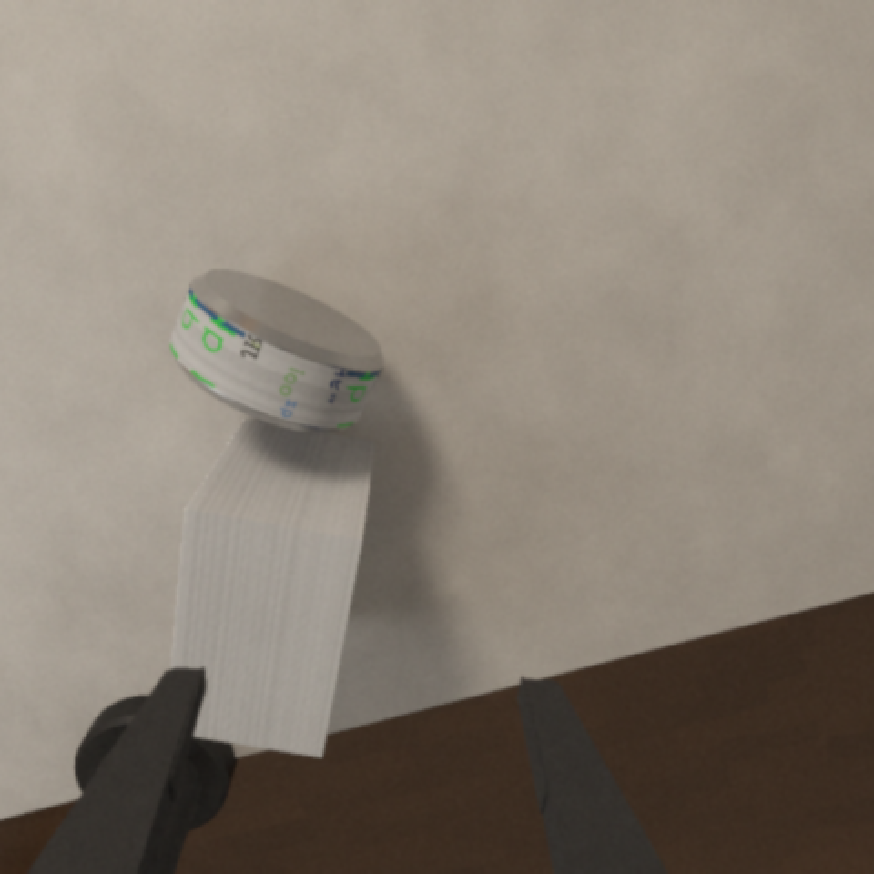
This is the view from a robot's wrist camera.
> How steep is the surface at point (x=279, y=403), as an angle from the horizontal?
about 14 degrees
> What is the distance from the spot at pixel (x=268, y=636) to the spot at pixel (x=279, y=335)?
about 4.6 inches
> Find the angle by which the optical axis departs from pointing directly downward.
about 21 degrees
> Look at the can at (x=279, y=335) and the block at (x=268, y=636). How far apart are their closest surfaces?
about 0.9 inches
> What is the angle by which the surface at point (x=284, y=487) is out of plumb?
about 0 degrees
